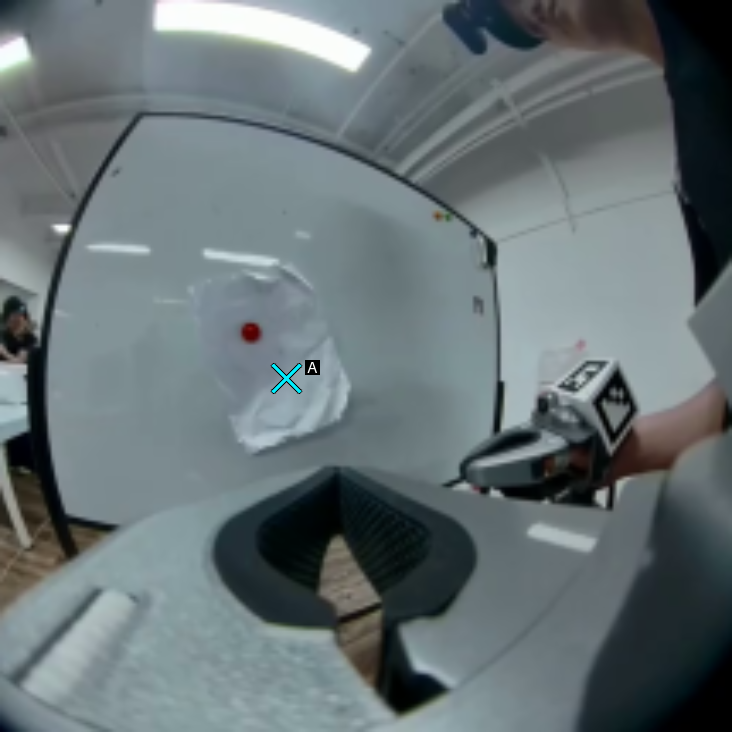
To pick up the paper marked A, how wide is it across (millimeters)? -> 215 millimetres
